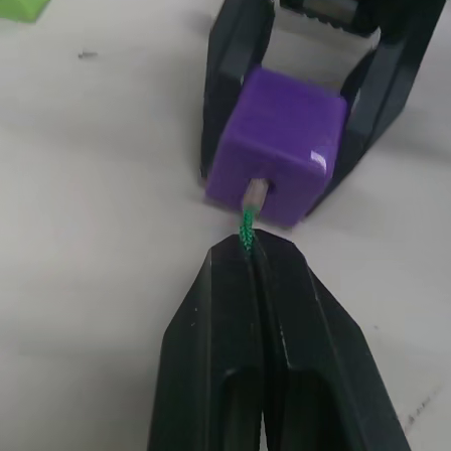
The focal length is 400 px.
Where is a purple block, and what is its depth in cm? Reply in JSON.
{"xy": [282, 135], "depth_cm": 10.5}
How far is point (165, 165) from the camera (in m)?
0.126
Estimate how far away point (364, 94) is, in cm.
11.1
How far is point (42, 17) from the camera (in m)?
0.160
